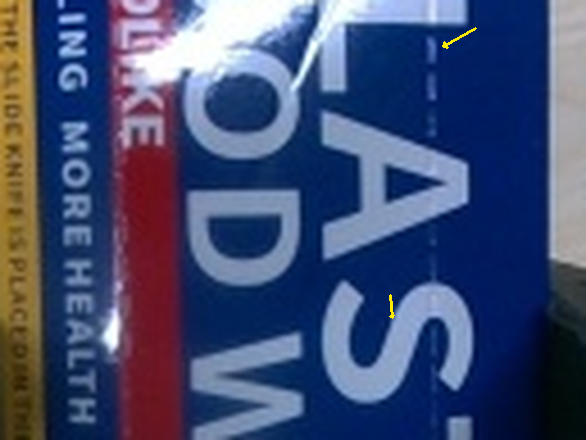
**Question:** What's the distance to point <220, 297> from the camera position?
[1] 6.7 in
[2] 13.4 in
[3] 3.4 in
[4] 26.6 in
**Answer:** 3

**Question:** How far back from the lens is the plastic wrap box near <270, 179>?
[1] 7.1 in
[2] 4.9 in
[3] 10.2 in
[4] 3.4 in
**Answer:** 4

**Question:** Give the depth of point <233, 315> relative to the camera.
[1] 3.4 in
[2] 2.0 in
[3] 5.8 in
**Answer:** 1

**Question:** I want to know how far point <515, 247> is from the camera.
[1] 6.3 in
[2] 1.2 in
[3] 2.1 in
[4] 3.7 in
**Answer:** 4

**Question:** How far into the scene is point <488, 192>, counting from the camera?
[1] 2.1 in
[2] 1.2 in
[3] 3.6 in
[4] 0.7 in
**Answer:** 3

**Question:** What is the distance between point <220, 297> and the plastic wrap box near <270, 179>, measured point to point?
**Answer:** 0.4 in

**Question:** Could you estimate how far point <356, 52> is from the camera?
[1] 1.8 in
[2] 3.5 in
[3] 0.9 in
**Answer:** 2

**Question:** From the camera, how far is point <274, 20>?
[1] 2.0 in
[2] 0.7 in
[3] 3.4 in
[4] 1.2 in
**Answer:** 3

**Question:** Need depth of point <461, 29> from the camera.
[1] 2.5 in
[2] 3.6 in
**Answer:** 2

